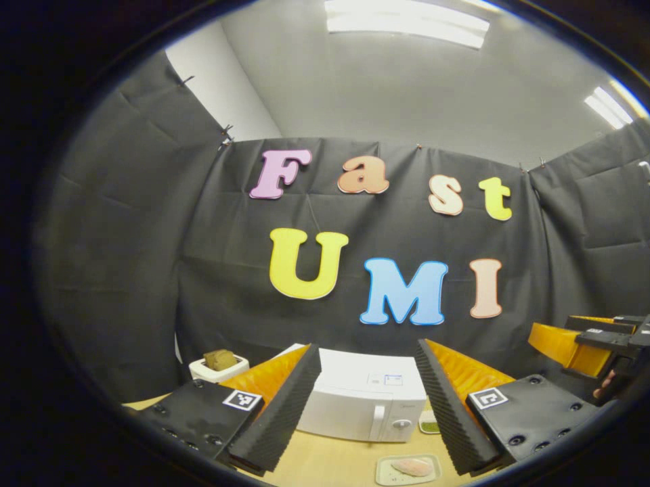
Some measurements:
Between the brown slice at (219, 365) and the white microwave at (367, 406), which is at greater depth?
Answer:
Comparing how far the brown slice at (219, 365) and the white microwave at (367, 406) are from the camera, the farther is the brown slice.
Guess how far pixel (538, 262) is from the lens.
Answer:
Along the camera's viewing axis, pixel (538, 262) is 68.4 centimetres out.
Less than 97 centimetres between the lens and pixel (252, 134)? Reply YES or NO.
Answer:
NO
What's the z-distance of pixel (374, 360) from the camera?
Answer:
The depth of pixel (374, 360) is 59.8 centimetres.
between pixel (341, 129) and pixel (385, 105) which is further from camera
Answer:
In this photo, of pixel (341, 129) and pixel (385, 105), the more distant one is pixel (341, 129).
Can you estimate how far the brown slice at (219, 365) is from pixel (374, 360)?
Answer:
The distance separating pixel (374, 360) and the brown slice at (219, 365) is roughly 53.0 centimetres.
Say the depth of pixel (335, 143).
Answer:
The range from the camera to pixel (335, 143) is 112.4 centimetres.
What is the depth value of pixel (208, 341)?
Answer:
From the lens, pixel (208, 341) is about 82.5 centimetres away.
